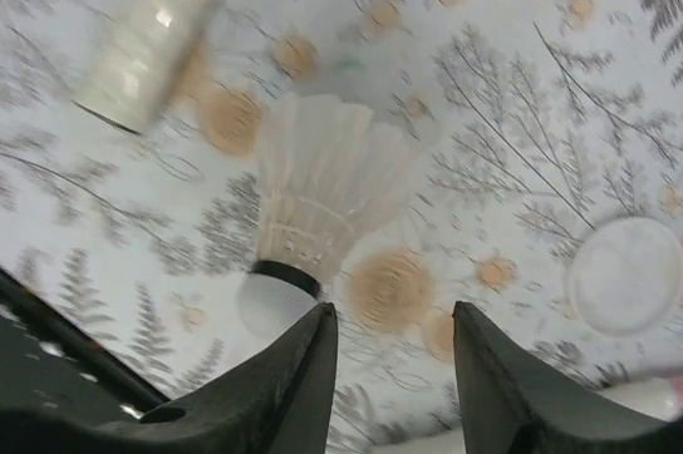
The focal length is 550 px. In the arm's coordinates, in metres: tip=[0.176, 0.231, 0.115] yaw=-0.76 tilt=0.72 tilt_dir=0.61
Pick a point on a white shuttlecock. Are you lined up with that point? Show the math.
White shuttlecock: at (359, 196)
Spot straight below the gripper: (358, 244)
Gap right in the image ≈ -0.003 m
Gap up in the image ≈ 0.026 m
Image right, in the arm's axes = (cos(yaw), sin(yaw)) = (cos(-0.76), sin(-0.76)) = (0.725, -0.689)
Image up, in the arm's axes = (-sin(yaw), cos(yaw)) = (0.689, 0.725)
Move = gap right × image right + gap up × image up = -0.003 × (0.725, -0.689) + 0.026 × (0.689, 0.725) = (0.016, 0.021) m
New position = tip + move = (0.176, 0.231) + (0.016, 0.021) = (0.192, 0.252) m
Length of the move = √(0.016² + 0.021²) = 0.026 m
Lined up (within 0.02 m)? 0.026 ≥ 0.02, so no
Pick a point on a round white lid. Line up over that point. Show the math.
Round white lid: at (629, 263)
Spot straight below the gripper: (358, 244)
Gap right in the image ≈ 0.142 m
Gap up in the image ≈ -0.016 m
Image right, in the arm's axes = (cos(yaw), sin(yaw)) = (cos(-0.76), sin(-0.76)) = (0.725, -0.689)
Image up, in the arm's axes = (-sin(yaw), cos(yaw)) = (0.689, 0.725)
Move = gap right × image right + gap up × image up = 0.142 × (0.725, -0.689) + (-0.016) × (0.689, 0.725) = (0.092, -0.109) m
New position = tip + move = (0.176, 0.231) + (0.092, -0.109) = (0.268, 0.122) m
Length of the move = √(0.092² + (-0.109)²) = 0.143 m
Lined up before the move (within 0.02 m)? 0.143 ≥ 0.02, so no
